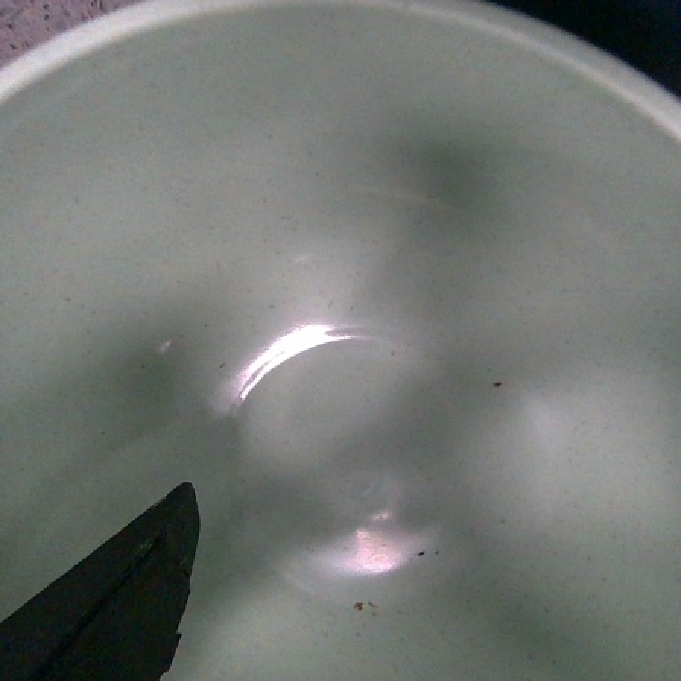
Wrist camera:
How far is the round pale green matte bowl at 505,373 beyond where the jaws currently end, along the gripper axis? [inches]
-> 1.0 in
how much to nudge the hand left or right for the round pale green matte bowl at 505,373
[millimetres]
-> 15 mm to the right
